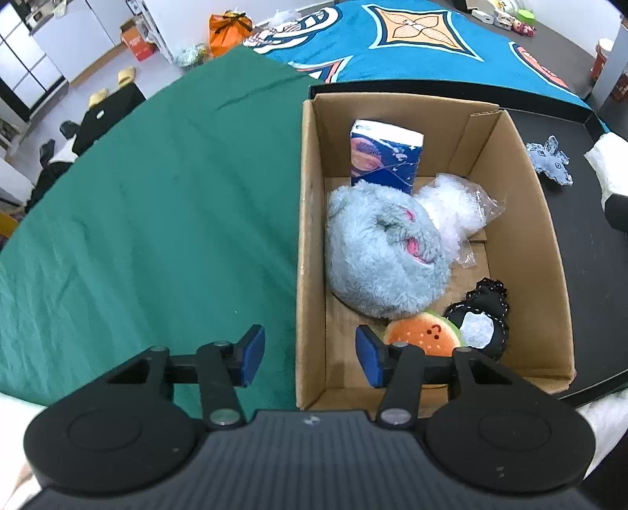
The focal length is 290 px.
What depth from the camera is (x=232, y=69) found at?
37.8 centimetres

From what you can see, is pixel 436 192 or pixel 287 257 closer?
pixel 436 192

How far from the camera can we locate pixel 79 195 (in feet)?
1.135

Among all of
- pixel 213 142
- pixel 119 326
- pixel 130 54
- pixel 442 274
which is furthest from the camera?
pixel 130 54

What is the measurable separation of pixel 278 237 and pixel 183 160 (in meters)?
0.175

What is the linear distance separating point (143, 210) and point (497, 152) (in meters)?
0.372

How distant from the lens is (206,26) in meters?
1.011

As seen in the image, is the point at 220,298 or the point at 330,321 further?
the point at 220,298

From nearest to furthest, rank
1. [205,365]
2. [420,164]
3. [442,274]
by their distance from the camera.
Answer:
[205,365], [442,274], [420,164]

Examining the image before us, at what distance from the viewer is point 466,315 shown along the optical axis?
0.610ft

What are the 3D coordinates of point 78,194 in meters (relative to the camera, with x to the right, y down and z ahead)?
(-0.369, -0.106, 0.346)

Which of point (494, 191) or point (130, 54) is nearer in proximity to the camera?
point (494, 191)

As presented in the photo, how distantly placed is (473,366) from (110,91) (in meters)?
2.086

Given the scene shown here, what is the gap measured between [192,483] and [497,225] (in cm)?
24.3

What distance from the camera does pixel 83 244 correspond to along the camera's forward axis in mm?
312

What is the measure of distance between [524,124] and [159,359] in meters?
0.415

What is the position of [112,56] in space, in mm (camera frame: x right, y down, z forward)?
(-1579, -1627, 1469)

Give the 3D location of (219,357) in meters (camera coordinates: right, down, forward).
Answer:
(-0.030, 0.032, 0.090)

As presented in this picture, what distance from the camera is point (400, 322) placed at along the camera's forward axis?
0.595 feet

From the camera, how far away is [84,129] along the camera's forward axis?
2.546 feet

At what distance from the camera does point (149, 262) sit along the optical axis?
283 mm

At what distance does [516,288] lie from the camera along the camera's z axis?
0.171m

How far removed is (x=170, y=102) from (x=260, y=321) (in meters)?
0.373
